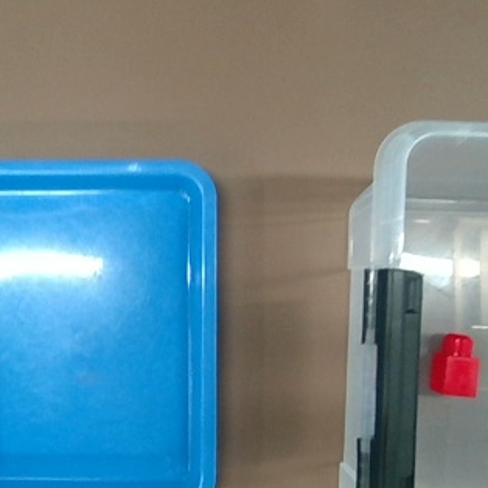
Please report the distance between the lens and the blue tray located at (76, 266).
589 mm
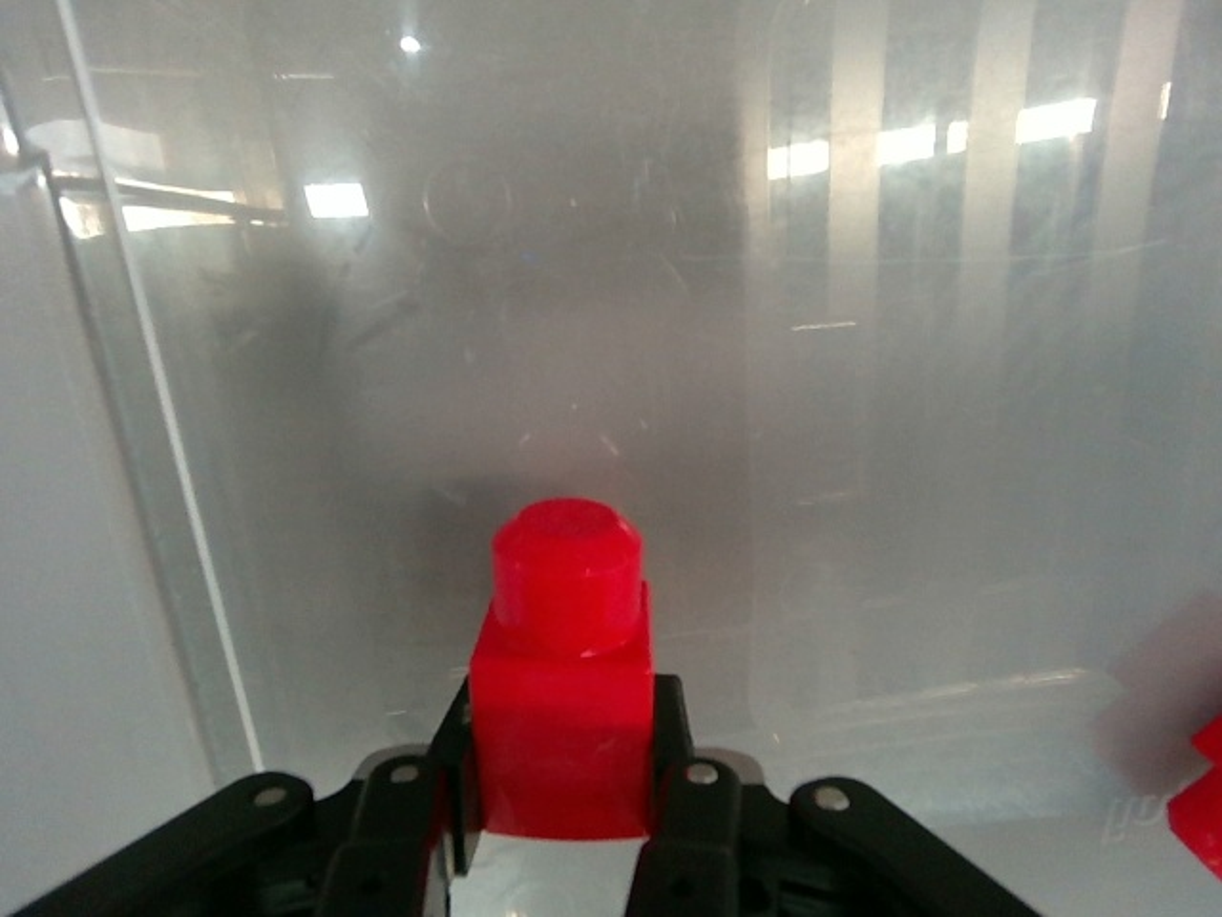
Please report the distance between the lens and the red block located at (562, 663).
122 mm
